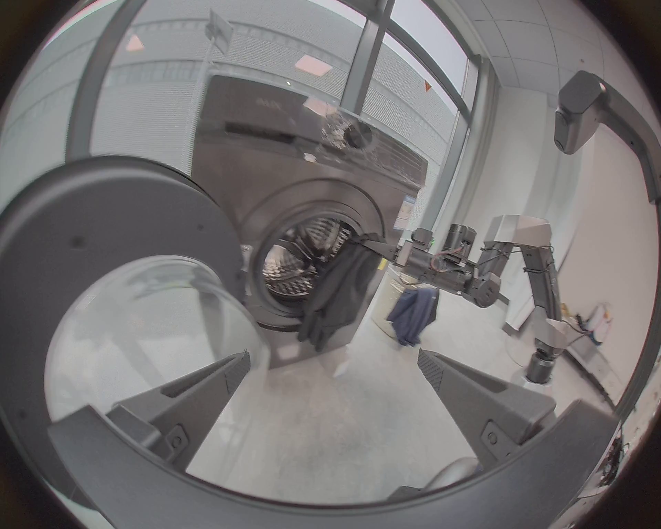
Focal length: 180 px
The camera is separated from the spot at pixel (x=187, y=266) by 16.3 cm.
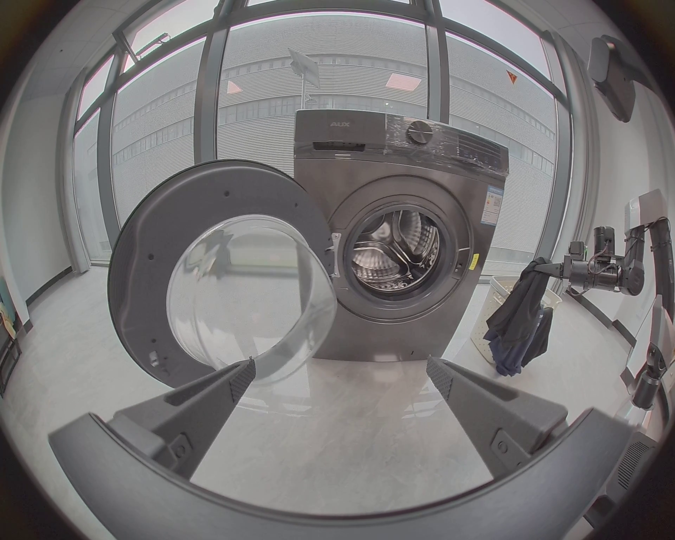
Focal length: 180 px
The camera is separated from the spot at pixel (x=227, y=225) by 23.3 cm.
